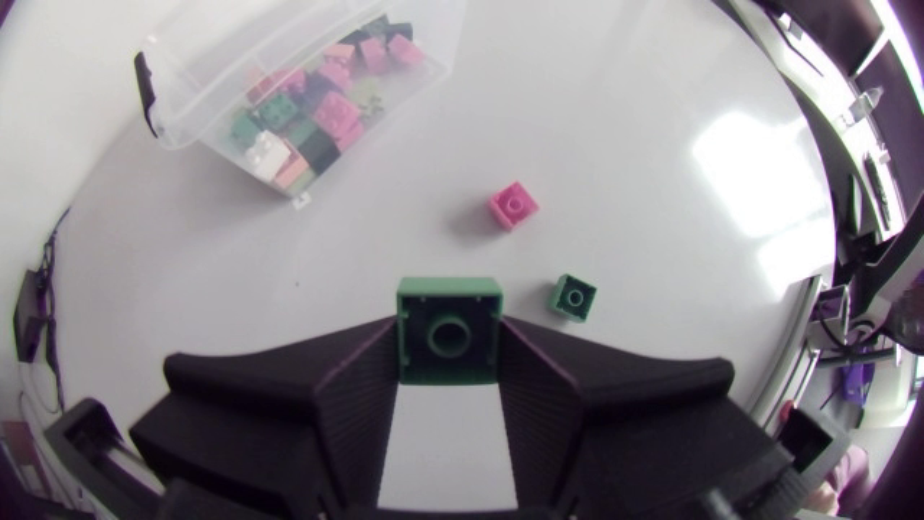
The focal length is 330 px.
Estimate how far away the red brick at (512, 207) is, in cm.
28.4
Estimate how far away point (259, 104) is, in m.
0.168
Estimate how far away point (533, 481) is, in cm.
6.0
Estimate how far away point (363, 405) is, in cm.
6.4
